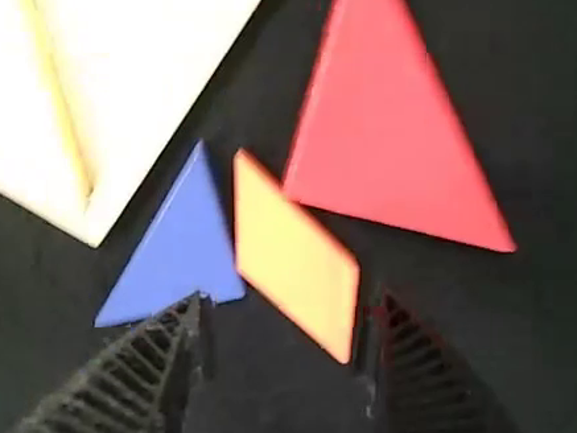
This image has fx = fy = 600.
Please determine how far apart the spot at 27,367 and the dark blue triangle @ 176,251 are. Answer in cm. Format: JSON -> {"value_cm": 6.9}
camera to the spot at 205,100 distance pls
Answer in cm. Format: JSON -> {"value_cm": 16.1}
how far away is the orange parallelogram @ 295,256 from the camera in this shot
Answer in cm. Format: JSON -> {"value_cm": 17.7}
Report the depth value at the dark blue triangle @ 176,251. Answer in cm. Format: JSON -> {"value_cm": 17.1}
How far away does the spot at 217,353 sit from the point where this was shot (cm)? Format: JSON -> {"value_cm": 19.2}
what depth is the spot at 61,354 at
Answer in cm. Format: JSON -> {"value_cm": 18.9}
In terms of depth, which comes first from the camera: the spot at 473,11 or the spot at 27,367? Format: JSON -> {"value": "spot at 473,11"}
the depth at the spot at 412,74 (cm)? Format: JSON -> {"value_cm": 16.0}
